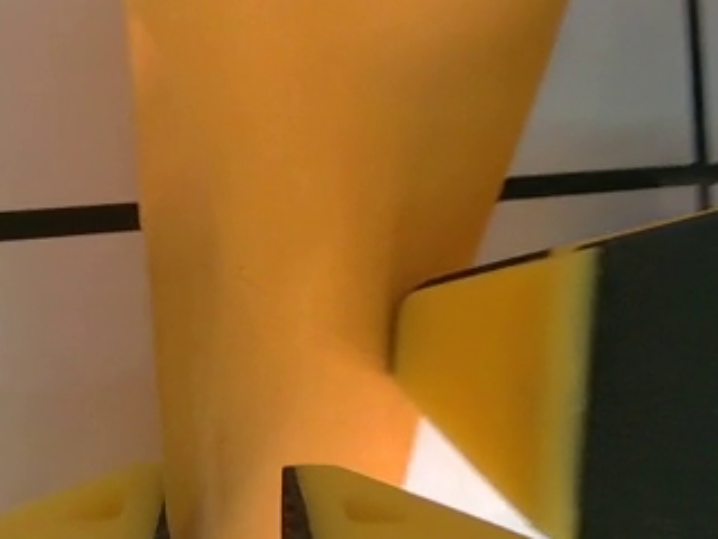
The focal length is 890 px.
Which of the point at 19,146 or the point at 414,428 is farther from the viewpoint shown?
the point at 414,428

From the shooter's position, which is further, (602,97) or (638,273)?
(602,97)

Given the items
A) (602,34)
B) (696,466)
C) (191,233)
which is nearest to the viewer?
(696,466)

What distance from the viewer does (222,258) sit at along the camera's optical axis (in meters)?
0.12

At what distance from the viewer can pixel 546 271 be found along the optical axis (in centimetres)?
10.9

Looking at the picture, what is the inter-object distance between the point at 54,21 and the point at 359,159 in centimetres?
4.9

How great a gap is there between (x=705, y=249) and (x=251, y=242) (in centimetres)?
5.8

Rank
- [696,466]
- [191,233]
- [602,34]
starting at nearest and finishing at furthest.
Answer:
[696,466] → [191,233] → [602,34]

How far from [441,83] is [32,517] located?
0.305 ft

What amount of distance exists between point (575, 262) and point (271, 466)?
5.3 cm

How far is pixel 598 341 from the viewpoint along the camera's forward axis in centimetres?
10.5

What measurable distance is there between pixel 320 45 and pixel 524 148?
0.04 meters

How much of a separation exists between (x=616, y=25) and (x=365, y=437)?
0.279 feet

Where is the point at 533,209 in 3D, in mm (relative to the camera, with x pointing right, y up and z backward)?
(29, 10, -154)

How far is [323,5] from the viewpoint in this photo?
0.429 feet

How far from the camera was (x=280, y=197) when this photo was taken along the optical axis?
12.8 centimetres

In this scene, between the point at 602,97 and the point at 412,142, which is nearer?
the point at 412,142

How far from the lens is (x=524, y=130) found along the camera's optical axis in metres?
0.15

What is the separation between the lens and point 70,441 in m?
0.12

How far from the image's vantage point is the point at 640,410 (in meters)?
0.10

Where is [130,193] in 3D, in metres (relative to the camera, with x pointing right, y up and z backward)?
(-0.031, 0.010, -0.119)

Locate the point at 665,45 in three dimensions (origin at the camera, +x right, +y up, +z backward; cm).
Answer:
(5.5, 4.1, -16.7)

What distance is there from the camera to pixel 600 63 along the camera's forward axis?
0.16m
